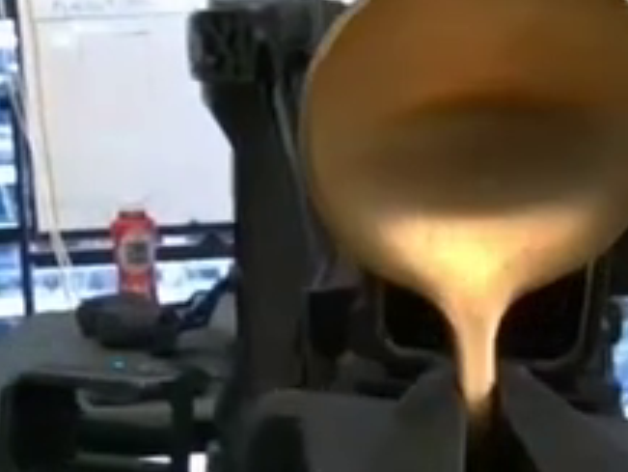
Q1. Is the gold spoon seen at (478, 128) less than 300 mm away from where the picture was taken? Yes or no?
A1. yes

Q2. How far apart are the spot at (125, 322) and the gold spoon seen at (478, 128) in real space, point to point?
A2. approx. 1138 mm

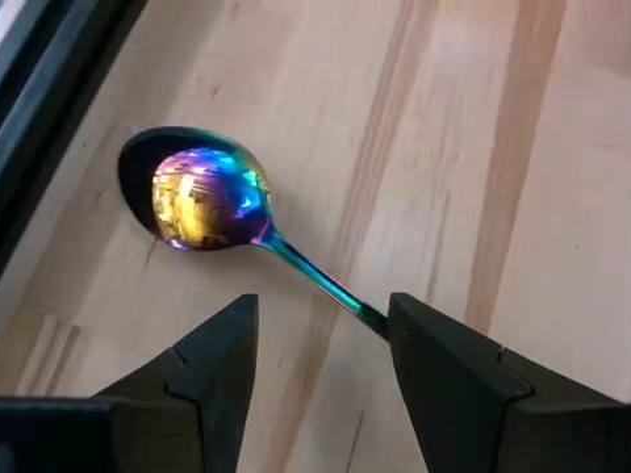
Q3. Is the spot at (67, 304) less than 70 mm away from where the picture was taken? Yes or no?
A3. no

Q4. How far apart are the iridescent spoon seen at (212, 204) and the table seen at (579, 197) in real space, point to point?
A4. approx. 108 mm

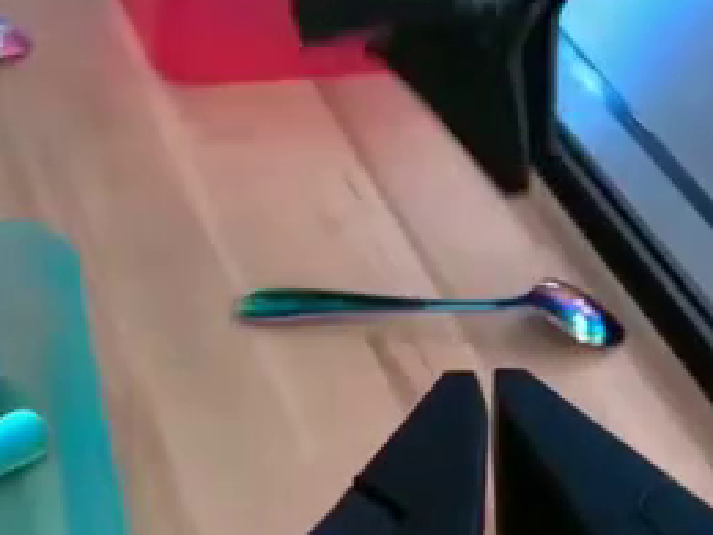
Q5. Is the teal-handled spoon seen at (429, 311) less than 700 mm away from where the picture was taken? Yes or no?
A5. yes

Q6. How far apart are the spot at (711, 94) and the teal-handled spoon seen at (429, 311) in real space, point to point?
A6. approx. 2243 mm

